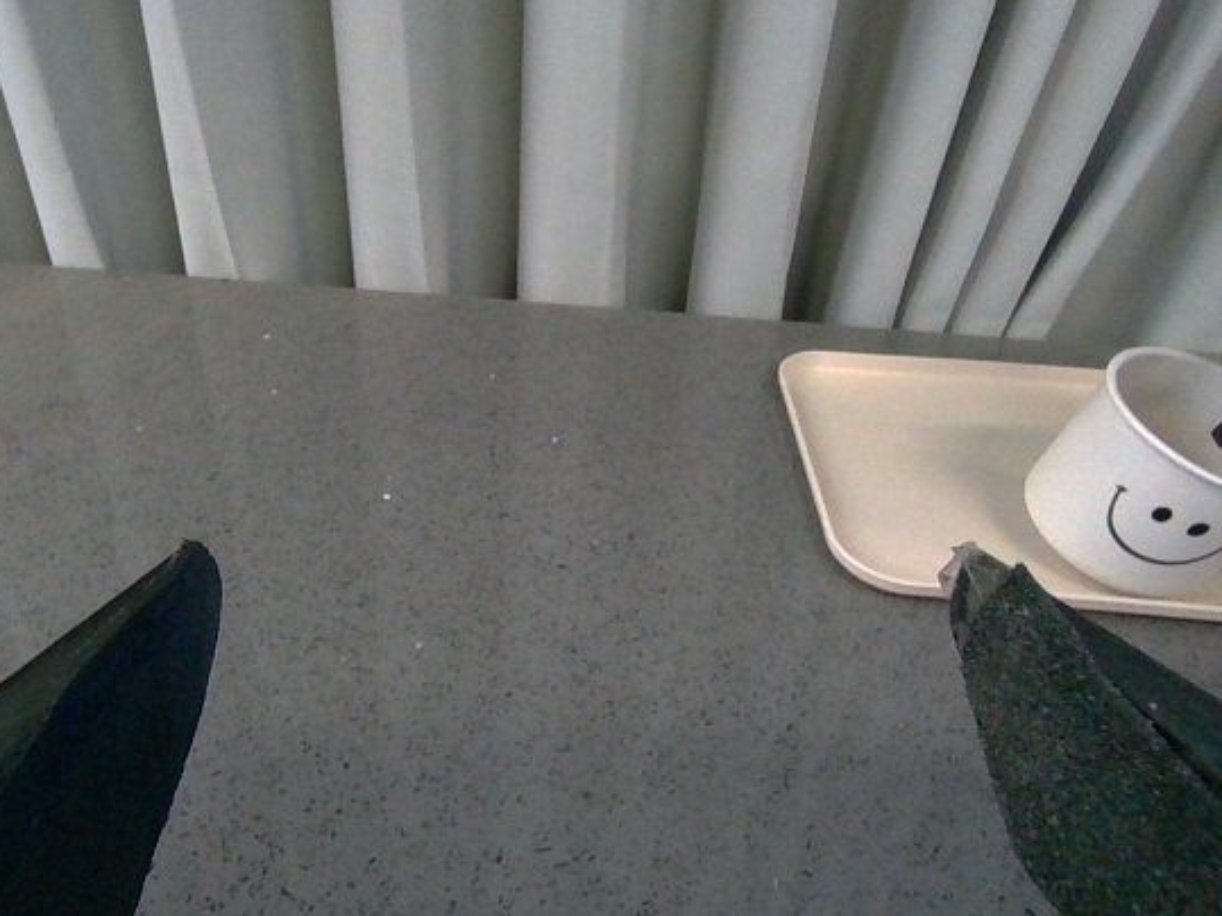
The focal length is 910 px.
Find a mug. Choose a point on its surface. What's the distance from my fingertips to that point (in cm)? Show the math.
Where the fingertips would meet: pixel (573, 578), depth ≈ 10.2 cm
Mug: pixel (1123, 493), depth ≈ 41.7 cm
Ahead = object depth − fingertip depth = 41.7 − 10.2 = 31.5 cm
Right of the fingertips ≈ 28.3 cm
Down from the fingertips ≈ 2.7 cm
Distance = √(ahead² + right² + down²) = √(31.5² + 28.3² + 2.7²) = 42.4 cm
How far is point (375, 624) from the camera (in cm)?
41.2
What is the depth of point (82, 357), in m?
0.616
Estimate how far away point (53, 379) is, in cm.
59.3
